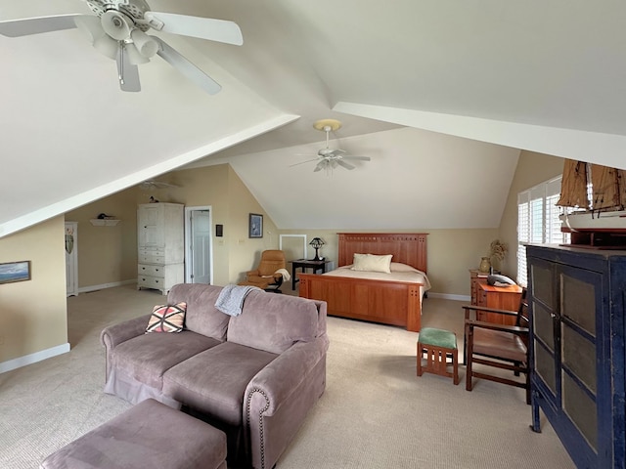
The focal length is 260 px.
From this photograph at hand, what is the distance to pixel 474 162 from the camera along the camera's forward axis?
4.02 m

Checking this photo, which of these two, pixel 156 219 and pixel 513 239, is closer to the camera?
pixel 513 239

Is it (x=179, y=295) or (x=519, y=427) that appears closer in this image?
(x=519, y=427)

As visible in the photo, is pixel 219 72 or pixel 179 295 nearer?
pixel 219 72

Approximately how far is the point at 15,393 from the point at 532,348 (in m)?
4.29

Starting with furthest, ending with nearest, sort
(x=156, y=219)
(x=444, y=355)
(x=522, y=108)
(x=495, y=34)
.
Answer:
(x=156, y=219) → (x=444, y=355) → (x=522, y=108) → (x=495, y=34)

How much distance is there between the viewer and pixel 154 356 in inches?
79.7

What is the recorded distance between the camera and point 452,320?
407 cm

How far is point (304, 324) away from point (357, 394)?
859mm

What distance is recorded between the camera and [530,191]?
3.32m

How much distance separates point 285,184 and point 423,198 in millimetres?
2777

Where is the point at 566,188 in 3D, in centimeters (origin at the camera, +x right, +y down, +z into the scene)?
(172, -32, 178)

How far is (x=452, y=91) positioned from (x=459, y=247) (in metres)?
4.50

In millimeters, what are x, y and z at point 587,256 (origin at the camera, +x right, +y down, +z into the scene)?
(1236, 99, 1184)

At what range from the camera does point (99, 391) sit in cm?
236

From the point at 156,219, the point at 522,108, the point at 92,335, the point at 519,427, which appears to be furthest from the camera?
the point at 156,219

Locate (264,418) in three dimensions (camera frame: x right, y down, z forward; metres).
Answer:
(-0.28, 1.07, 1.52)

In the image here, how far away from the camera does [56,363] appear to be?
9.30 feet

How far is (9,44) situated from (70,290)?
237 inches

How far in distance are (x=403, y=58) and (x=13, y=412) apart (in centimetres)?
376

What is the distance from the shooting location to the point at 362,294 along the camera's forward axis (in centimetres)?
409

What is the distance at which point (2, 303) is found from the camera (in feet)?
8.86

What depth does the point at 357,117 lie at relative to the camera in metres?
3.17
